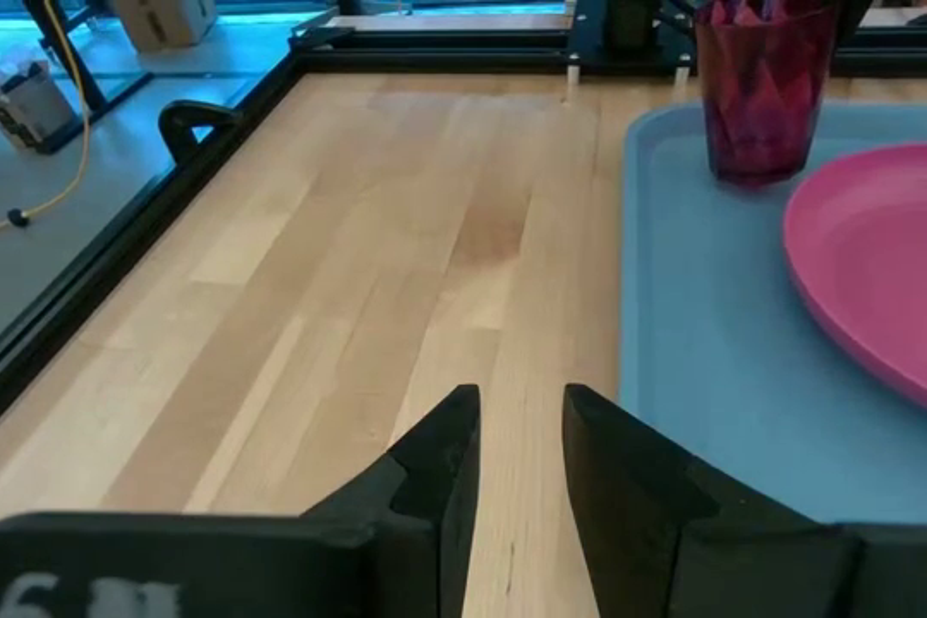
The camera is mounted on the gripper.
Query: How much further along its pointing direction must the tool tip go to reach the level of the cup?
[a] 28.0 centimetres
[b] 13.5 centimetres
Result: [a]
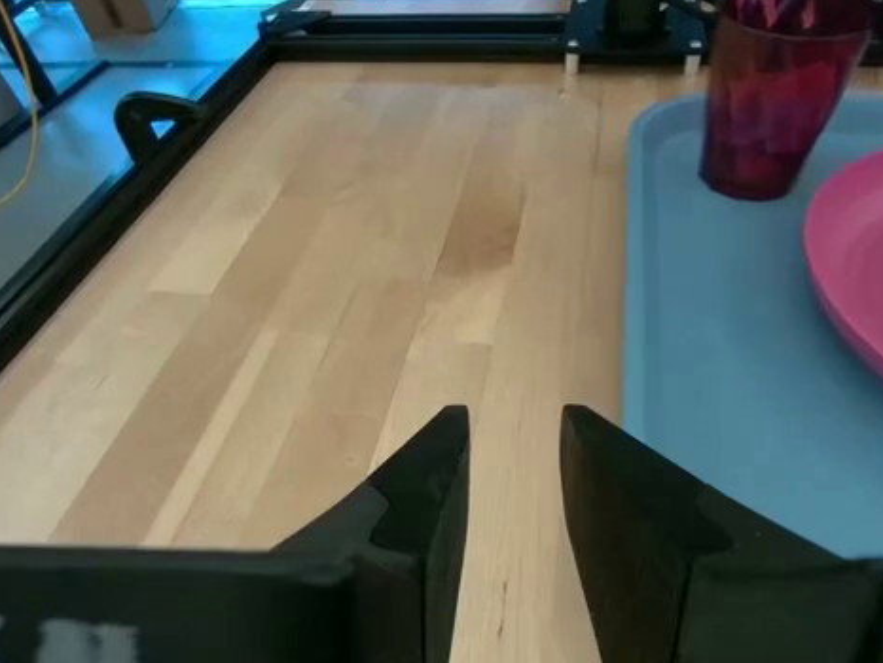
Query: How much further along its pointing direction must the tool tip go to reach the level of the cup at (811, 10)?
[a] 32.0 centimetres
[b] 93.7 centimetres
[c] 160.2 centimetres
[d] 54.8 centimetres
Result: [a]
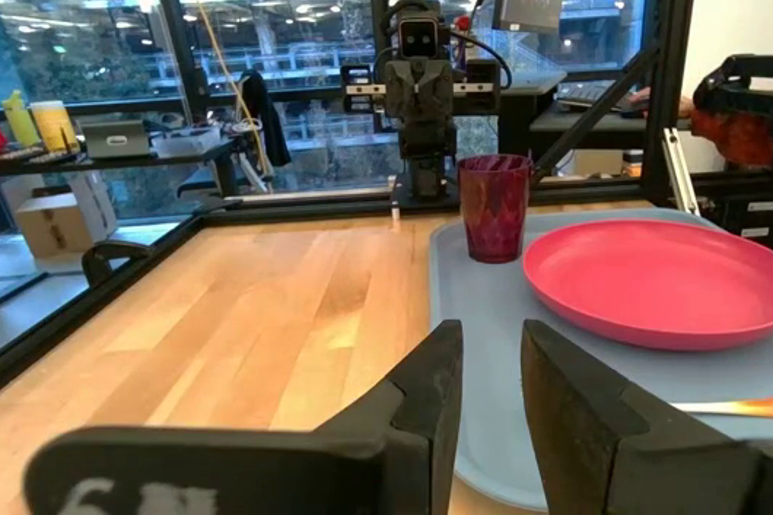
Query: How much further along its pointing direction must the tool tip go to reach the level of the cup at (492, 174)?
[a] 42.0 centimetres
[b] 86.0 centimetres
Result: [a]
